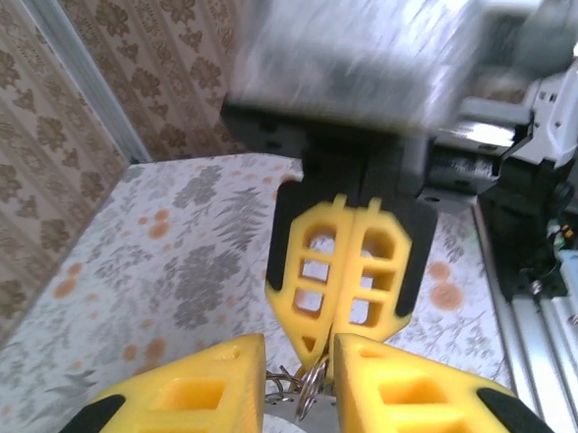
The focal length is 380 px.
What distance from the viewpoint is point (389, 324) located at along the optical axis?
0.420ft

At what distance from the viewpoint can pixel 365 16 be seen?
61 mm

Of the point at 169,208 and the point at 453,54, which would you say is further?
the point at 169,208

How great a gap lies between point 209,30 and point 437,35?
735 mm

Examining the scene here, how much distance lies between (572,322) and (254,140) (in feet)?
1.52

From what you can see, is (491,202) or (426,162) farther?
(491,202)

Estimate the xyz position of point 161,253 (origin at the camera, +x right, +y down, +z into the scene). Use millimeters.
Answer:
(-219, 64, 662)

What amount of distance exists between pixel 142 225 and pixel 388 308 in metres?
0.68

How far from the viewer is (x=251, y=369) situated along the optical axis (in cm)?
7.7

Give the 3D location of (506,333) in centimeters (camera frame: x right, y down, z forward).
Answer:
(25.0, 13.4, 43.5)

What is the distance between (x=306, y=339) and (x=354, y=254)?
35 mm

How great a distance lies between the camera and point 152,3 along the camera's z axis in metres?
0.68

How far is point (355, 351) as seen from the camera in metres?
0.08

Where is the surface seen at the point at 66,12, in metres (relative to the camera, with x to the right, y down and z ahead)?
(-0.425, -0.390, 0.721)

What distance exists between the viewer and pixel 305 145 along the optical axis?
128mm

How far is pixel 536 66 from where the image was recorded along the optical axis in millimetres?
67

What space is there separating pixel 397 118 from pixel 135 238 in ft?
2.34

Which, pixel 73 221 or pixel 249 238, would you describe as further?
pixel 73 221

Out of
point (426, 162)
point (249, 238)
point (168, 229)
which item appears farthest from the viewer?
point (168, 229)

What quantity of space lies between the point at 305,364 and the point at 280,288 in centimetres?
2.9

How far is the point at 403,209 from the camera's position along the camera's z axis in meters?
0.12

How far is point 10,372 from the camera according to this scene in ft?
1.84

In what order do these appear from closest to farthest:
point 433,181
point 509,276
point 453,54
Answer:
point 453,54, point 433,181, point 509,276
